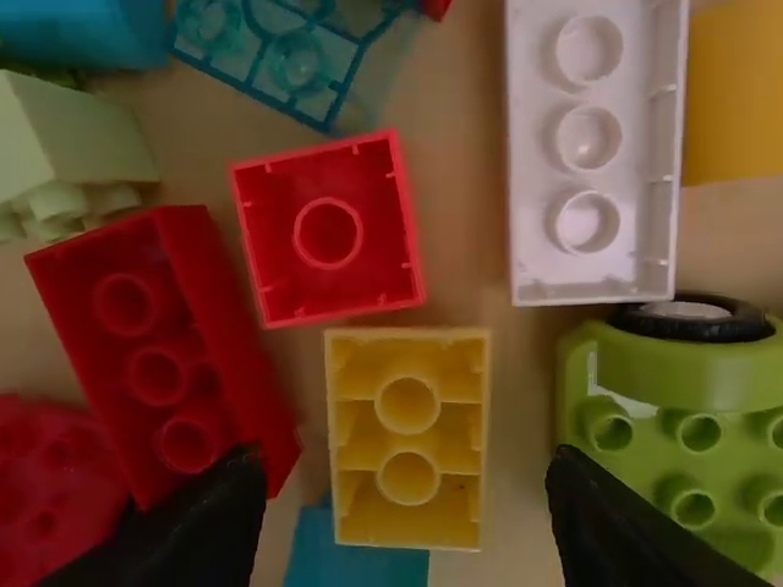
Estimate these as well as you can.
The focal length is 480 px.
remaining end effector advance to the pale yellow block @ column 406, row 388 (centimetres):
1
